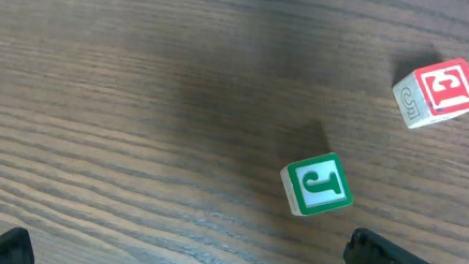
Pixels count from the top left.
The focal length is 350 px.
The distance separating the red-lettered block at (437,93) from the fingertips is 0.186 m.
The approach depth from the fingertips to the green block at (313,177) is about 0.093 m.
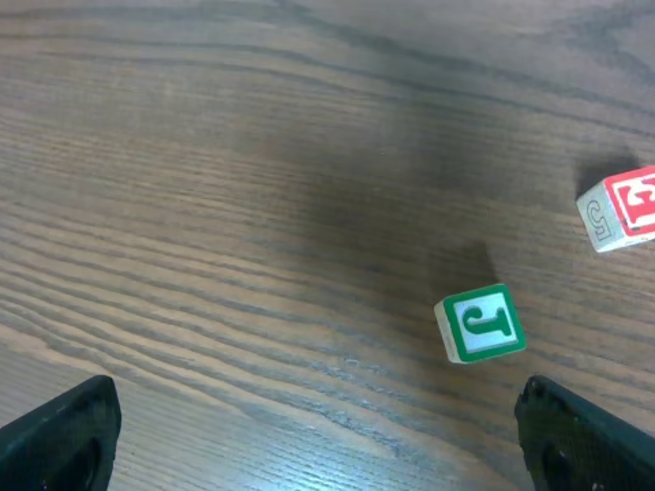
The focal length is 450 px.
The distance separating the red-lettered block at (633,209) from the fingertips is 0.186 m.
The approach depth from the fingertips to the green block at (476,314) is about 0.093 m.
